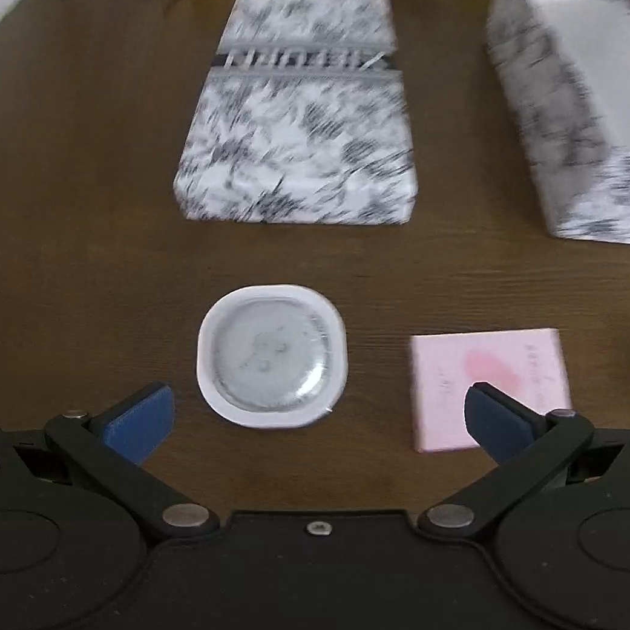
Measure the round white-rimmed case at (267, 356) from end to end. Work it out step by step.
Physical size ~ 8.1 cm
Edges: (196, 356), (347, 356)
Apparent size = 347 - 196 = 151 px
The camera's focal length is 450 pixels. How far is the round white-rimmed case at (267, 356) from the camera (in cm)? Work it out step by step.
Distance from the camera = focal length * physical size / apparent size = 450 * 8.1 / 151 = 24.1 cm
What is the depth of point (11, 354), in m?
0.262
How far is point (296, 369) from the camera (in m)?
0.228
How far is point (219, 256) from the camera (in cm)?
29.7
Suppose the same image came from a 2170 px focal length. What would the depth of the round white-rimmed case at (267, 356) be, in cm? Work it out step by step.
Distance from the camera = focal length * physical size / apparent size = 2170 * 8.1 / 151 = 116.4 cm
